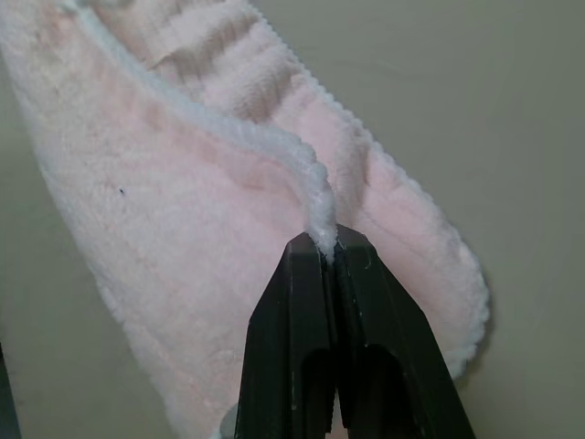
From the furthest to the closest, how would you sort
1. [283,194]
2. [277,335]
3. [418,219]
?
[418,219] → [283,194] → [277,335]

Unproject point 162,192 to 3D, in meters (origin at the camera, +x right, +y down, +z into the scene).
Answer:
(-0.050, -0.010, 0.141)

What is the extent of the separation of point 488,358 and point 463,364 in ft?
0.03

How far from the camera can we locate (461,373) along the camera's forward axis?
0.426ft

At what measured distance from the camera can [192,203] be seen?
0.434 ft

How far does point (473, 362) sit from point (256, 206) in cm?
9.8

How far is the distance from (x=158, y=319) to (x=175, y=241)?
0.03 meters

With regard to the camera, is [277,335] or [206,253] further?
[206,253]

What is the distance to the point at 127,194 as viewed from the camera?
0.15 meters

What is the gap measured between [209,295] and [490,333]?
0.11 metres

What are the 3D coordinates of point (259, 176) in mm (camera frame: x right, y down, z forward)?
(-10, -14, 121)

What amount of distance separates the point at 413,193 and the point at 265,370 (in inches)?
4.91

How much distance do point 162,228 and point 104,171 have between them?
4.8 cm

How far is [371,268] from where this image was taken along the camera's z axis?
0.07 meters

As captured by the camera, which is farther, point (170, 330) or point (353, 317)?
point (170, 330)

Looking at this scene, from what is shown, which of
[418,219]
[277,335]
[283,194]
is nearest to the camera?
[277,335]

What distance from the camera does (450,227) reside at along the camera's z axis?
6.19 inches

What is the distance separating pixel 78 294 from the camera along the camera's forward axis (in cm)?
15.2

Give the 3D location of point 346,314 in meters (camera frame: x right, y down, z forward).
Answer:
(0.011, 0.018, 0.066)

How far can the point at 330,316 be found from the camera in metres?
0.07

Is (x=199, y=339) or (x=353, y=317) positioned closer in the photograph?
(x=353, y=317)

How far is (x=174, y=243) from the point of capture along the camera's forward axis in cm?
12.9

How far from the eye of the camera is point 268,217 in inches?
4.60
